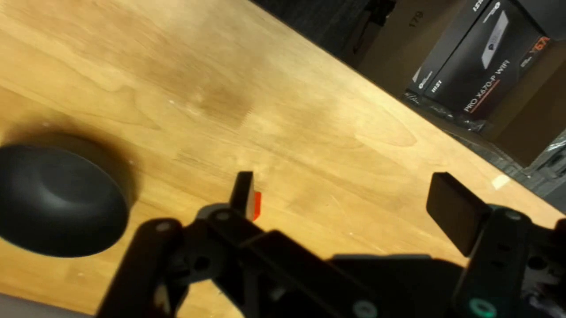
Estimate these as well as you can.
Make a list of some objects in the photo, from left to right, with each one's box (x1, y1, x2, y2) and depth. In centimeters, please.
- black bowl: [0, 135, 132, 257]; 44.7 cm
- brown cardboard box: [356, 0, 467, 97]; 82.6 cm
- brown cardboard box: [481, 42, 566, 167]; 87.5 cm

